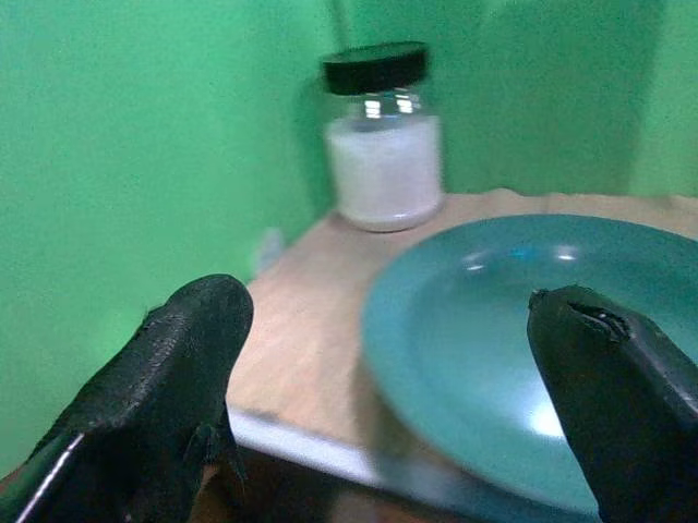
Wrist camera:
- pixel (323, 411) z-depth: 0.255 meters
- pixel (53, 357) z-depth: 0.251 meters
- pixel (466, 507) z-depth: 0.200 meters
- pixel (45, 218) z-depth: 0.238 meters
